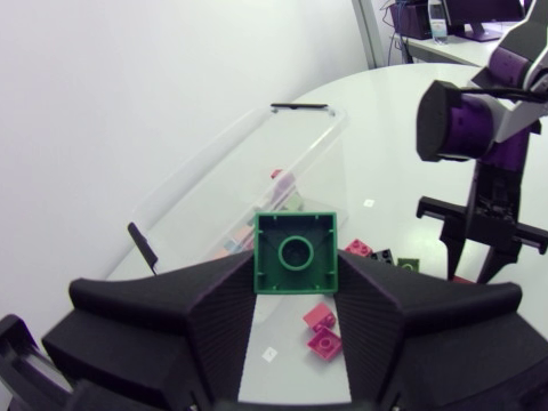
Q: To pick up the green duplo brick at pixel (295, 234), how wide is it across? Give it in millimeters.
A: 31mm
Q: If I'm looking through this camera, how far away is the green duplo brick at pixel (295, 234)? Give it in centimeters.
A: 9.9cm
